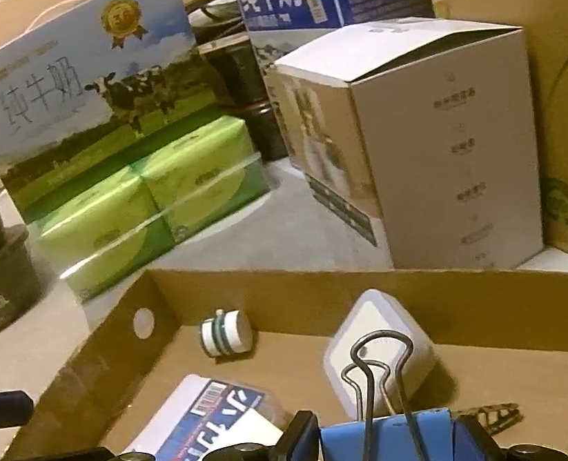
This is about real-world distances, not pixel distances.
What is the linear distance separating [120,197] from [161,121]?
111mm

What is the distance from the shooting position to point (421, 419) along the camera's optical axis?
0.418ft

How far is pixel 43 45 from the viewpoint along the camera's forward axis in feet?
1.655

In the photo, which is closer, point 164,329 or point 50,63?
point 164,329

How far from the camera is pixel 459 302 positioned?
11.65 inches

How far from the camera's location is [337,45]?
1.127ft

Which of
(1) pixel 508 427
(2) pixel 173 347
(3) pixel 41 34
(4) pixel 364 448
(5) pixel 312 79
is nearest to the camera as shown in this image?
(4) pixel 364 448

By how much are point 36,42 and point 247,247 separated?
0.334 metres

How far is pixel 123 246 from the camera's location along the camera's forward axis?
554 millimetres

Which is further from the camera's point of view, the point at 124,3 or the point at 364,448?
the point at 124,3

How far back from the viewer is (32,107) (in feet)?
1.714

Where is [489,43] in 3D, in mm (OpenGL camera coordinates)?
(120, 120, -286)

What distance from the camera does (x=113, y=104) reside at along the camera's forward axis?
563mm

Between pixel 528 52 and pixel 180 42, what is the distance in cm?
40.0

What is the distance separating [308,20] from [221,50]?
0.206 m

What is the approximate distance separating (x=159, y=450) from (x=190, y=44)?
453 mm

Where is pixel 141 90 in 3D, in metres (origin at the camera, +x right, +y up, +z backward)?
(-0.169, 0.164, -0.571)

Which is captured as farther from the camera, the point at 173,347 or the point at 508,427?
the point at 173,347

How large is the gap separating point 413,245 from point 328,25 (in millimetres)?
214

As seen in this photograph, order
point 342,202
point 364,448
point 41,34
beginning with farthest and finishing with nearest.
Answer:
point 41,34, point 342,202, point 364,448

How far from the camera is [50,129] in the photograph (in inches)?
21.29

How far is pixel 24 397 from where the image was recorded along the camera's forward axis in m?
0.249

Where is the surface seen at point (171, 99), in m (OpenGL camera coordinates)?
(-0.136, 0.155, -0.590)
